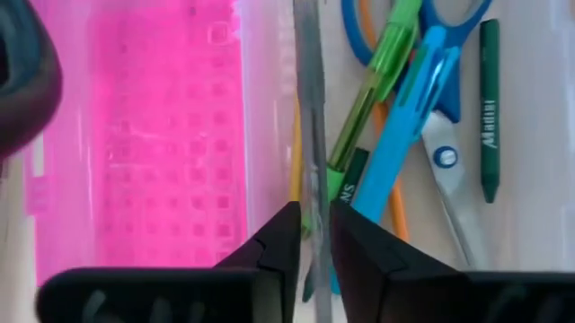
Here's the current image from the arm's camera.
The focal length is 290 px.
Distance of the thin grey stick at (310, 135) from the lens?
152 millimetres
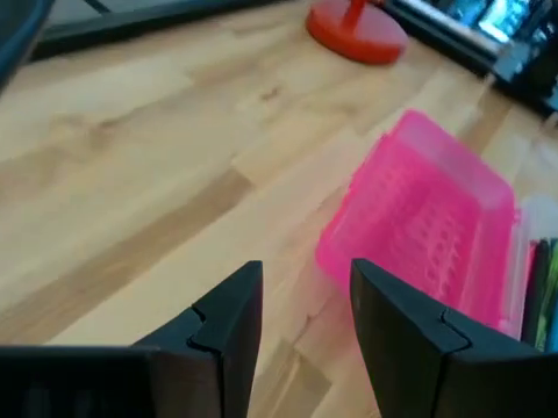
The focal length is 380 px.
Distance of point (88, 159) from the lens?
281 millimetres
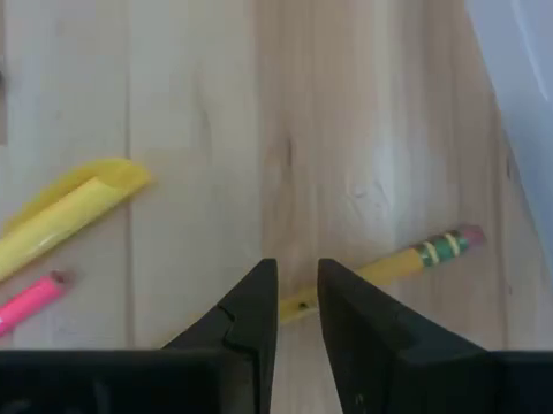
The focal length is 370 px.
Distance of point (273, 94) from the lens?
131 millimetres
